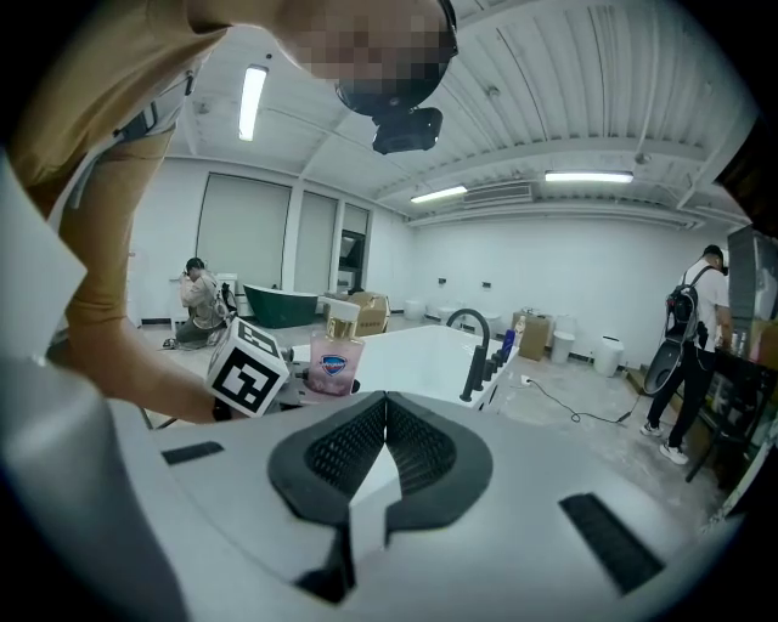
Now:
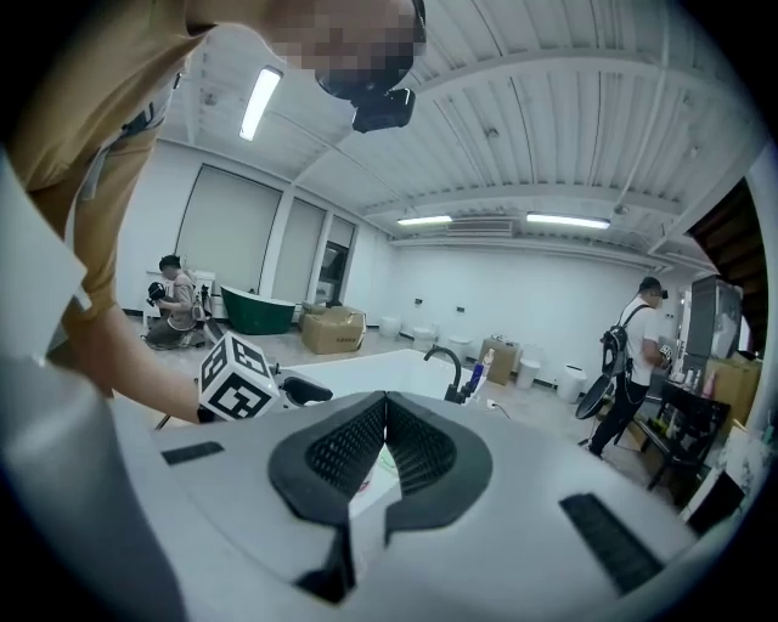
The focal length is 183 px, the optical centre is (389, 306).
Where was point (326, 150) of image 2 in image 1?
[327, 136]
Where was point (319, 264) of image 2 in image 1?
[337, 254]
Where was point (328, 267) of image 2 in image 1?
[347, 257]
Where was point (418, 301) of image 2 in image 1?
[442, 281]
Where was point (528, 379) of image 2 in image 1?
[563, 353]
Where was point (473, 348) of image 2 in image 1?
[503, 323]
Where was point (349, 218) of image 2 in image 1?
[361, 204]
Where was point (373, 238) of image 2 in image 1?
[389, 222]
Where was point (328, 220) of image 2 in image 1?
[341, 209]
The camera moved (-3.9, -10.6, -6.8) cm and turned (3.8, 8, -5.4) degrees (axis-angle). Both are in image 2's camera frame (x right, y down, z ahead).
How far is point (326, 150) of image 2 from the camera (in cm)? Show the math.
Match in image 1: (327, 136)
Lens distortion: too large to triangulate
Depth ≈ 193.3 cm
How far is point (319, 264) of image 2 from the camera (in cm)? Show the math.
Match in image 1: (337, 254)
Lens distortion: small
Without the rotation = (337, 254) rotated by (-3.8, -8, 5.4) degrees = (314, 259)
Parallax in x = 314 − 319 = -5 px, too small to triangulate
Depth ≈ 371.7 cm
